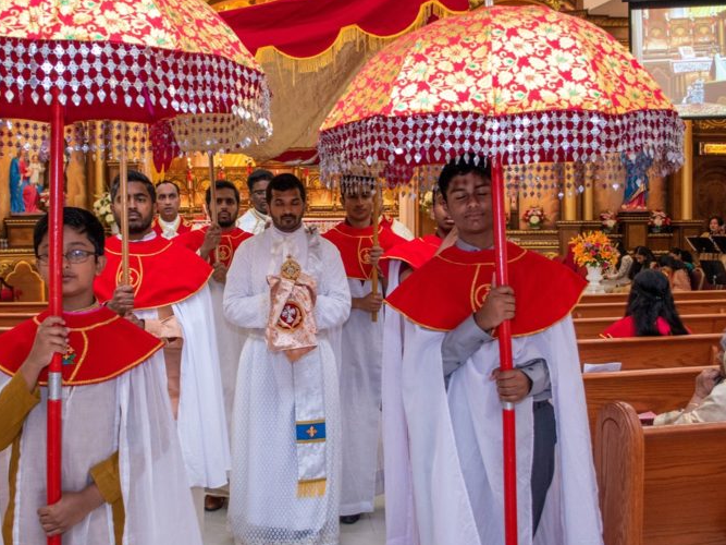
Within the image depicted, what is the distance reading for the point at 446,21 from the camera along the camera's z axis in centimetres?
290

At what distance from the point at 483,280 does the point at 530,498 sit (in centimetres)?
74

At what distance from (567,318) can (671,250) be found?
12760 mm

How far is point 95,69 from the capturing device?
2086mm

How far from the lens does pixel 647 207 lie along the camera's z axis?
15370mm

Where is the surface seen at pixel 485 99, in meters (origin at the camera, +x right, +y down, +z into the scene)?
(0.34, -0.48, 2.60)

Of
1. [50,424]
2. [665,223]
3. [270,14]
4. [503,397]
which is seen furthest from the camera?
[665,223]

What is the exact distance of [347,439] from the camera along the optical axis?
5148mm

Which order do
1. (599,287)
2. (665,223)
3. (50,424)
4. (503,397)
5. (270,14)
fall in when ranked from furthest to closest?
(665,223) > (599,287) > (270,14) > (503,397) > (50,424)

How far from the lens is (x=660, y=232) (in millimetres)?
15315

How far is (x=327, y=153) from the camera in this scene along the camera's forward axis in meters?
3.09

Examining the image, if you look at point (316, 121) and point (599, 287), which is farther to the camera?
point (599, 287)

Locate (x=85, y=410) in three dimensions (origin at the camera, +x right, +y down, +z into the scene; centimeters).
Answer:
(-77, 38, 252)

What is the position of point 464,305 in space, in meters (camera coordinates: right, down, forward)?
(0.34, 0.11, 3.21)

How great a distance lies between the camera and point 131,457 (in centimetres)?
257

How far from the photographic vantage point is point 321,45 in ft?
15.9

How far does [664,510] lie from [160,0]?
224 centimetres

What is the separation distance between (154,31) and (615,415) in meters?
1.88

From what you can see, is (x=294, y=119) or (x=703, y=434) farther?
(x=294, y=119)

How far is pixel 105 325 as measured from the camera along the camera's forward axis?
2.58 m

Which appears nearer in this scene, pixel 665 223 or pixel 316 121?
pixel 316 121

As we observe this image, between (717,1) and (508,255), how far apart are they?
11.9 meters

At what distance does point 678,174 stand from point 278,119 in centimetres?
1215
